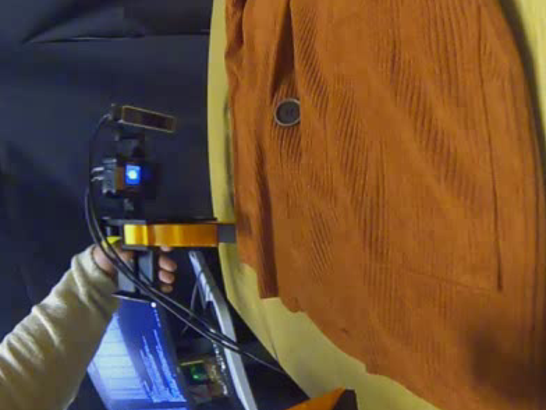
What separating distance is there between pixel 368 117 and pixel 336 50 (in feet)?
0.201

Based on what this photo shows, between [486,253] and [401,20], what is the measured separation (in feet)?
0.385

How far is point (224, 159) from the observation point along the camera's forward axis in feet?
2.218

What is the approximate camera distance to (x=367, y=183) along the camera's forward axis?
21.6cm

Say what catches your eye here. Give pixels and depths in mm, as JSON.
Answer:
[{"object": "lit laptop screen", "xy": [138, 366], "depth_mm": 1296}]

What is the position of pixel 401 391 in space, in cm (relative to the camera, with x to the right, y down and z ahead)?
(6.5, 12.2, 23.0)

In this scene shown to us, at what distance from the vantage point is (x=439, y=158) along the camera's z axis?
0.158 meters

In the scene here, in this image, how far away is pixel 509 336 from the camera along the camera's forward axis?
0.425ft

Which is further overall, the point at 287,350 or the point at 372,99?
the point at 287,350

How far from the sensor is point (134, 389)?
1.326 meters

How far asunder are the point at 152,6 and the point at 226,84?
0.544m

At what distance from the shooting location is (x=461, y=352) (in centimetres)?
15.5

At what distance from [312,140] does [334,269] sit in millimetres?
92

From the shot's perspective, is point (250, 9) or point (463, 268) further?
point (250, 9)

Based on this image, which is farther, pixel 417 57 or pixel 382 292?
pixel 382 292

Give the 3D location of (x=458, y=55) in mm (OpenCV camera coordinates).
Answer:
(62, -61, 140)

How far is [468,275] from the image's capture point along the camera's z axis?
5.86 inches

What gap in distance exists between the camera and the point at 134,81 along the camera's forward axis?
3.604ft
